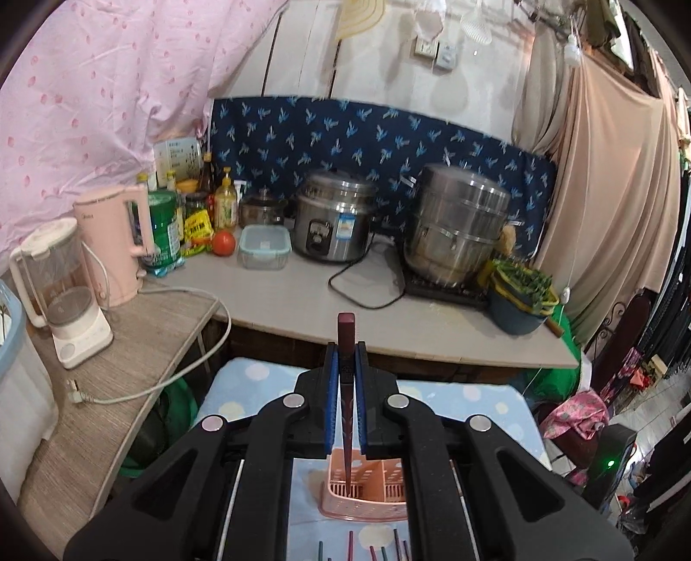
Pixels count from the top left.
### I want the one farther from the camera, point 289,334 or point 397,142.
Point 397,142

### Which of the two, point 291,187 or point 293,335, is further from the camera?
Point 291,187

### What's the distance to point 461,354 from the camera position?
0.564 meters

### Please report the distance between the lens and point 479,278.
0.781 meters

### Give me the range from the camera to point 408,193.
0.972 meters

